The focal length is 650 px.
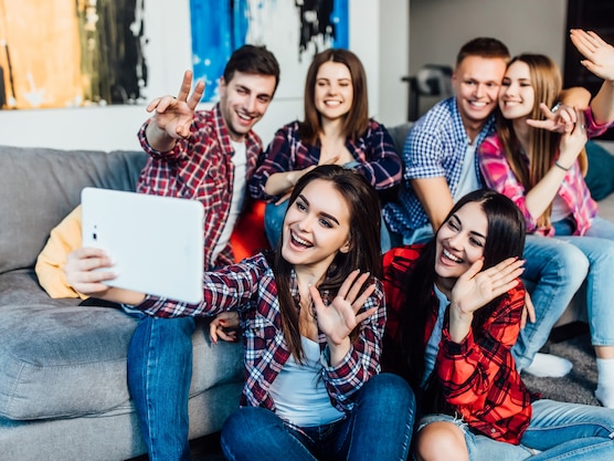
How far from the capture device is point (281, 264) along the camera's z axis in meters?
1.51

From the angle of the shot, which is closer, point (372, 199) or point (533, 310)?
point (372, 199)

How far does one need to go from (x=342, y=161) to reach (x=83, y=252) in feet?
3.98

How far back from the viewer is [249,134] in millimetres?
2187

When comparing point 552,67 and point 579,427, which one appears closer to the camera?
point 579,427

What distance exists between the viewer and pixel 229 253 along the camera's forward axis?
6.86ft

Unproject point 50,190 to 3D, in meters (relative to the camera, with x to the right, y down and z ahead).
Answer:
(-0.83, -0.13, 2.11)

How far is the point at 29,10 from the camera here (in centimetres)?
253

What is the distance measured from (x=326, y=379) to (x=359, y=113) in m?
1.09

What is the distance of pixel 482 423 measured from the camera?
1487mm

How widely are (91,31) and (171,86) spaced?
43 cm

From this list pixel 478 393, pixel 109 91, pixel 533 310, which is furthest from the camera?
pixel 109 91

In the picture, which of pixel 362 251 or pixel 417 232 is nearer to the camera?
pixel 362 251

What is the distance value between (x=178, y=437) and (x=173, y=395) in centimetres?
9

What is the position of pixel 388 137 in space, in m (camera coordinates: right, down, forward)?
(0.28, -0.32, 2.26)

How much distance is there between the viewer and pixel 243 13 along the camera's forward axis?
10.3ft

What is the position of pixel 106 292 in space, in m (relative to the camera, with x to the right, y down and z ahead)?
(-0.36, 0.11, 1.17)

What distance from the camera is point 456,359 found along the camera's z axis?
4.57 ft

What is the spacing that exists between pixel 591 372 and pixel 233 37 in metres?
2.15

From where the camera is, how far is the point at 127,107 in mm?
2857

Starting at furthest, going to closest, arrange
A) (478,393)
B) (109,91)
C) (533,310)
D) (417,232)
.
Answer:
(109,91) → (417,232) → (533,310) → (478,393)

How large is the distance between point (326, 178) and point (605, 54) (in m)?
1.00

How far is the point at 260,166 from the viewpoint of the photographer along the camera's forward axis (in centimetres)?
215
